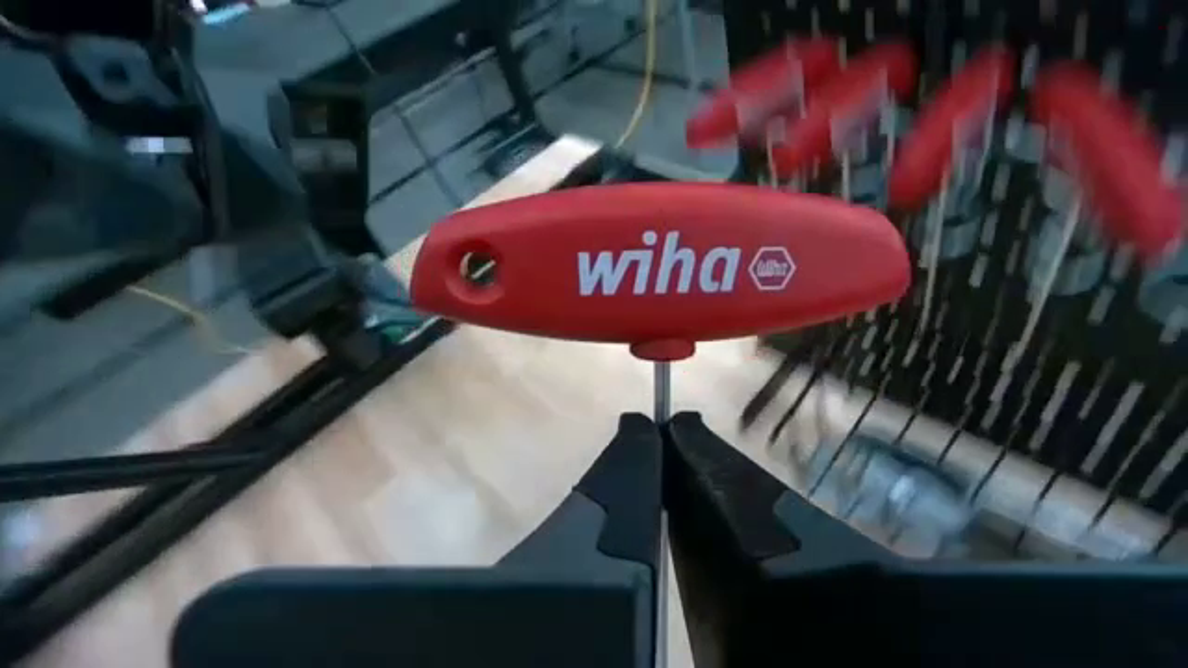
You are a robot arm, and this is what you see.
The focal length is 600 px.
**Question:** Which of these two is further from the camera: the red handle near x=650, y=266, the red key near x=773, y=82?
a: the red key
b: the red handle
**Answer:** a

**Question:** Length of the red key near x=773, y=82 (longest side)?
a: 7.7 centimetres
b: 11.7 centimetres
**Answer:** a

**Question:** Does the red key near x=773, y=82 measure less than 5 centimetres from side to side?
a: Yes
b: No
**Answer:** a

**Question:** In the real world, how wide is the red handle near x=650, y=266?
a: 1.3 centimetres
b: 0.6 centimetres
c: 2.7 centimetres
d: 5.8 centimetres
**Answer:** c

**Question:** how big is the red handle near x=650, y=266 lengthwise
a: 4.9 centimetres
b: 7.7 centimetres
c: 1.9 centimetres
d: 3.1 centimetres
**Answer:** b

